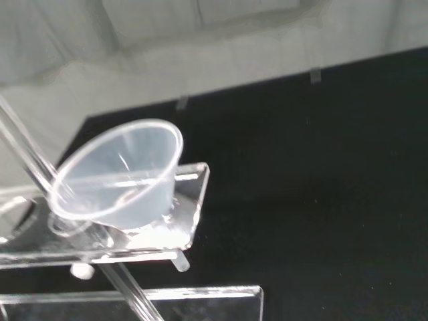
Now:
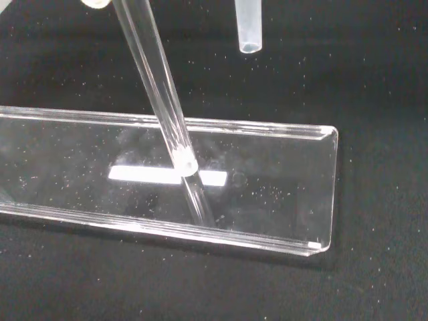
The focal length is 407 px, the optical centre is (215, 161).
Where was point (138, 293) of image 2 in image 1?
out of view
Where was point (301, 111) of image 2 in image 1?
[241, 272]
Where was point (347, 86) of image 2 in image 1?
[272, 247]
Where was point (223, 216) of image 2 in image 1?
out of view
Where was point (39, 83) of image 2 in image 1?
[59, 269]
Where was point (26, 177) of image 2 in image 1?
out of view
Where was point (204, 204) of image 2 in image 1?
out of view
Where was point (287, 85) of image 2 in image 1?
[232, 250]
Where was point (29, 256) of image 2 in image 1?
out of view
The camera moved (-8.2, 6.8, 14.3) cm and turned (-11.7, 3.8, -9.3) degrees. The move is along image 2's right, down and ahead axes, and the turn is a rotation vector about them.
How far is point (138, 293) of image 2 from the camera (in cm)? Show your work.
Same point in image 1: out of view, so can't triangulate
Depth by eye ≈ 24.6 cm
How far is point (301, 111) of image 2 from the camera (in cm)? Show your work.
Same point in image 1: (241, 272)
Lens distortion: small
With the camera's turn undone = (241, 272) rotated by (11.7, -3.8, 9.3) degrees = (203, 187)
Disparity in x = 203 - 301 = -98 px
Pixels from centre = 203 - 215 = -12 px
Depth = (focal length × move right - pixels from centre × move ahead) / disparity = (407 × (-8.2) - (-12) × 14.3) / (-98) = (-3337.4 - (-171.6)) / (-98) = -3165.8 / (-98) = 32.3 cm
